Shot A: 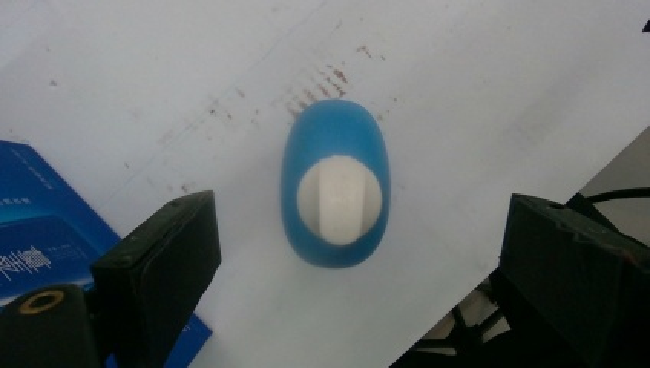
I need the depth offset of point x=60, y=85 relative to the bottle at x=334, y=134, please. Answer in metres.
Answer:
Around 0.159 m
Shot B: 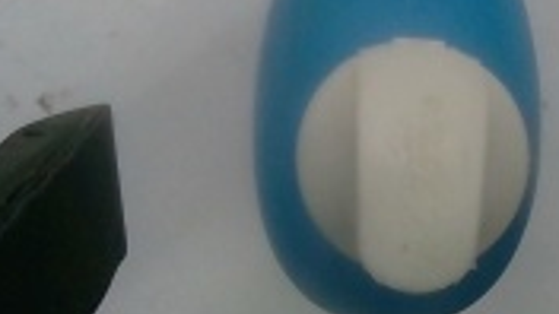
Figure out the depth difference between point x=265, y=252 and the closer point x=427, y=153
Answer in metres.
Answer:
Around 0.203 m
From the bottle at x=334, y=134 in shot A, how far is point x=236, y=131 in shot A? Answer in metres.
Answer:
Around 0.188 m
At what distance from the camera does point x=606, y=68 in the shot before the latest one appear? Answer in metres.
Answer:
Around 0.320 m
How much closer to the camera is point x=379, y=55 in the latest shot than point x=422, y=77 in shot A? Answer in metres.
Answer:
0.221 m
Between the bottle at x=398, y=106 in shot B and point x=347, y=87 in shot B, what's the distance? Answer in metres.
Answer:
Around 0.008 m
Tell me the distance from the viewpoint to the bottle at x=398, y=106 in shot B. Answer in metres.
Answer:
Around 0.090 m
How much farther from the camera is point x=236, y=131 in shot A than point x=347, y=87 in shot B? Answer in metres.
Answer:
0.218 m
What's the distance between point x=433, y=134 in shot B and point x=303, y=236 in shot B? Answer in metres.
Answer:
Around 0.028 m
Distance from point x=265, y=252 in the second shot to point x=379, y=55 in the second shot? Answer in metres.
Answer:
Around 0.203 m
